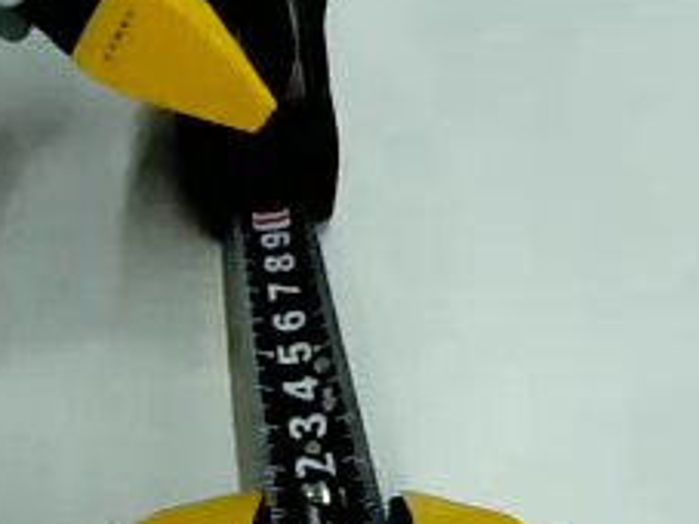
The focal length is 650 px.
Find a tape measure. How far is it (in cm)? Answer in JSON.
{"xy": [315, 466], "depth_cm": 11.9}
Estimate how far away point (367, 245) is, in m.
0.200
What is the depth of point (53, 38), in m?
0.145
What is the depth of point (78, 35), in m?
0.145
